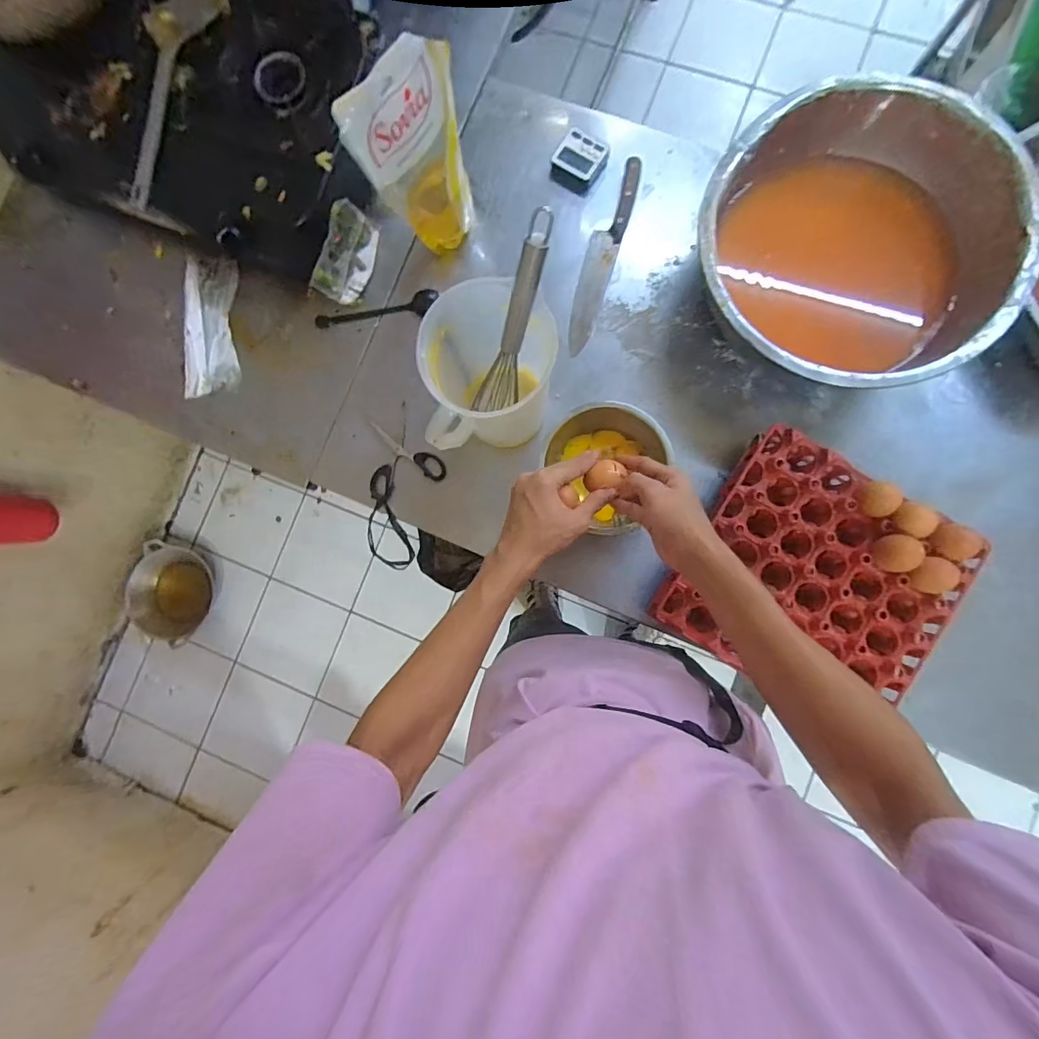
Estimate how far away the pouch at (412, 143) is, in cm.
60.1
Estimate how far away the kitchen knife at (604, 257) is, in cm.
70.8
